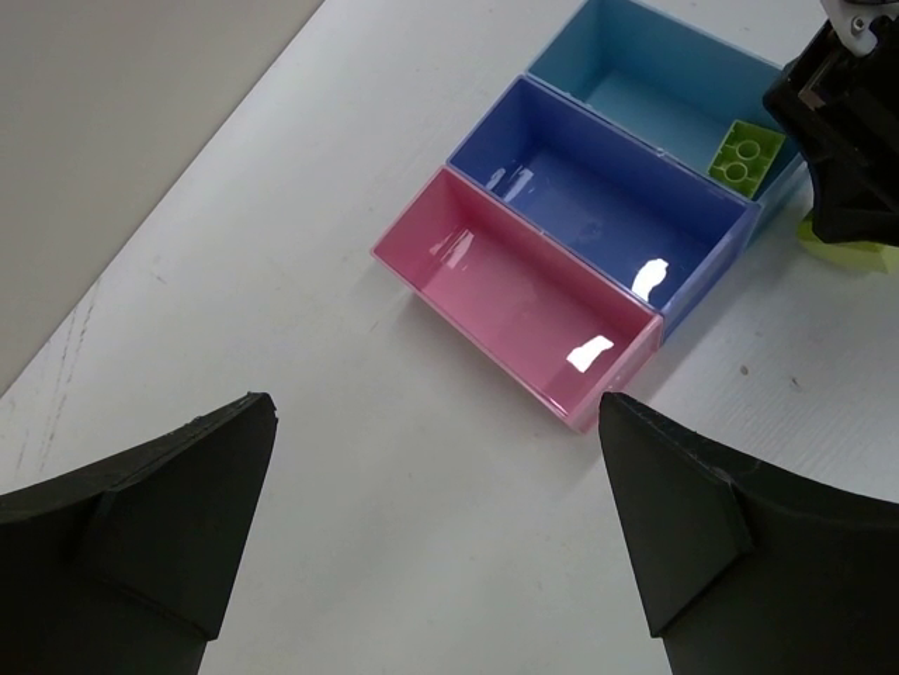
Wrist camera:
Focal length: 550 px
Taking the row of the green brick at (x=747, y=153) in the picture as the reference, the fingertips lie below it.
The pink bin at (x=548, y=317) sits 236 millimetres from the gripper's fingertips.
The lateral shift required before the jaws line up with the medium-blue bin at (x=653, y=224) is 139 millimetres to the right.
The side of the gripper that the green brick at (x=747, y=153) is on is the right.
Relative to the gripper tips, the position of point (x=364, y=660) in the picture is lower.
